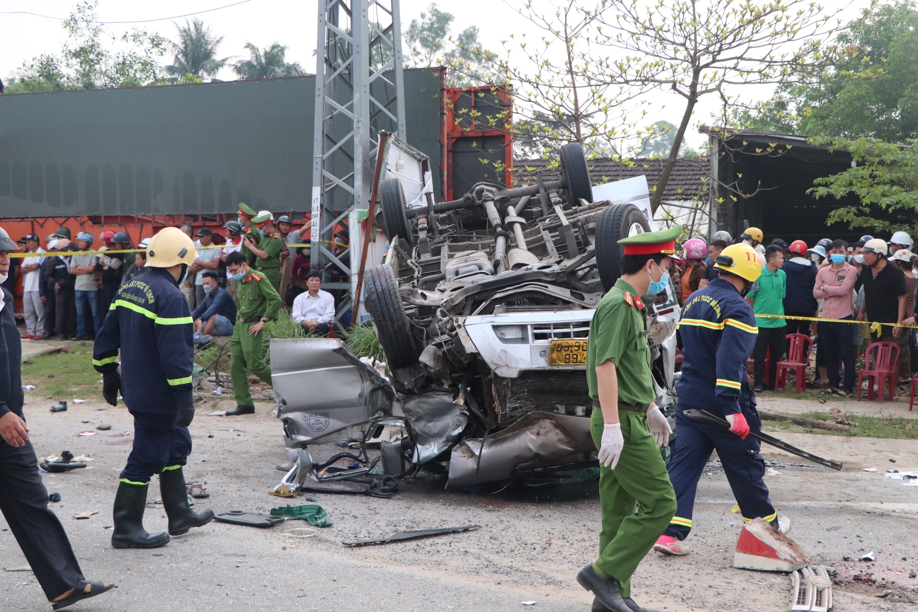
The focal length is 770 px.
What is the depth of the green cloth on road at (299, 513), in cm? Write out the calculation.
Edge pixels: (271, 509), (332, 524)
Physical size ≈ 39.7 cm
Apparent size = √((332 - 271)² + (524 - 509)²) = 63 px
Depth = focal length · physical size / apparent size = 770 · 39.7 / 63 = 485.2 cm
